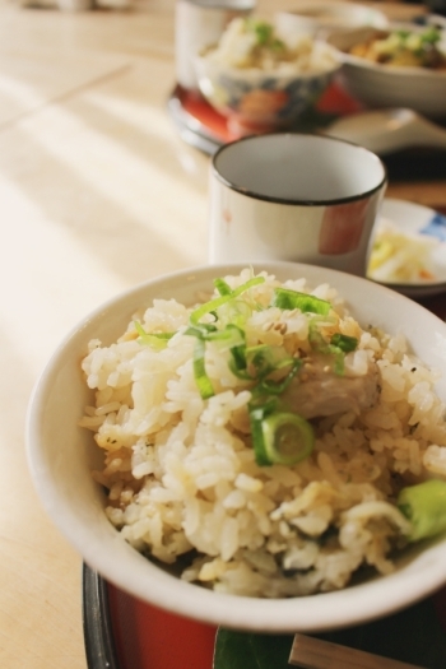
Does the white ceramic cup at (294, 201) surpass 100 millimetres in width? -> nope
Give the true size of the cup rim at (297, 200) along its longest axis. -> 78 millimetres
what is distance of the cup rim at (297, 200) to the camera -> 400 millimetres
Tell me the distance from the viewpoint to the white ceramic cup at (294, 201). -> 398 millimetres
